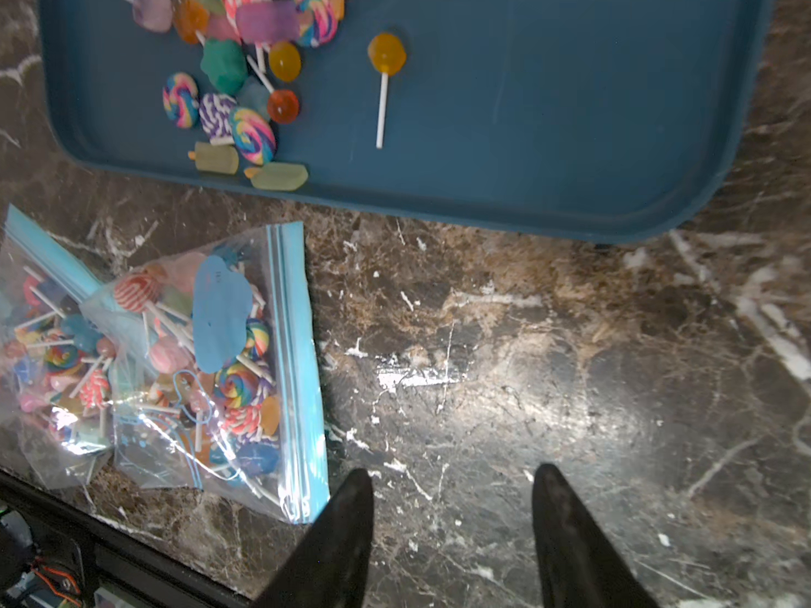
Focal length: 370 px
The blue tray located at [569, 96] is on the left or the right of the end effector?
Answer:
right
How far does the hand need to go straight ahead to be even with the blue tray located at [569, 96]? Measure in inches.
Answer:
3.6 in
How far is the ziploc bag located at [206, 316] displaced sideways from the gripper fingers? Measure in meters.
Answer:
0.137 m to the left
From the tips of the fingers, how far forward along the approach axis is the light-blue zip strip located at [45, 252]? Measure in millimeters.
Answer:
168 mm
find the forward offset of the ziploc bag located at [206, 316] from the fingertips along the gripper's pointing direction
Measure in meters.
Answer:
0.111 m
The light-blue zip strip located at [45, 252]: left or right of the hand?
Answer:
left
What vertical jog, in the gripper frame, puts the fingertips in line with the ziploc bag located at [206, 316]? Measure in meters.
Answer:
0.023 m down
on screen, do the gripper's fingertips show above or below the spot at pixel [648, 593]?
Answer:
above
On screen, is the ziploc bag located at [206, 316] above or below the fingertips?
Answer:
above
